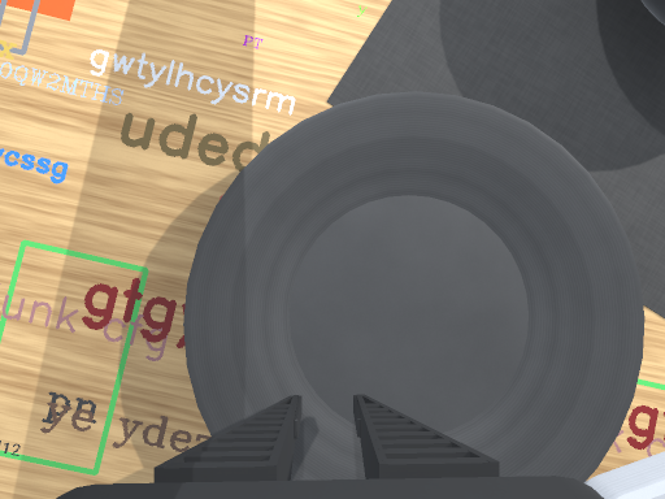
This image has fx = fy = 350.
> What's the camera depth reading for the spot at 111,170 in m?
0.180 metres
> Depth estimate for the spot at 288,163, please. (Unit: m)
0.166 metres
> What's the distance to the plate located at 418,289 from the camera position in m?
0.180 metres
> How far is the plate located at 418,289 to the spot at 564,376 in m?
0.082 metres
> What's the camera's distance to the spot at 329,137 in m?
0.167 metres
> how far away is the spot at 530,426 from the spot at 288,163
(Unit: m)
0.174 metres
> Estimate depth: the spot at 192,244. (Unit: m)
0.181 metres
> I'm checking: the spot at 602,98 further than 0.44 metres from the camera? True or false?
False
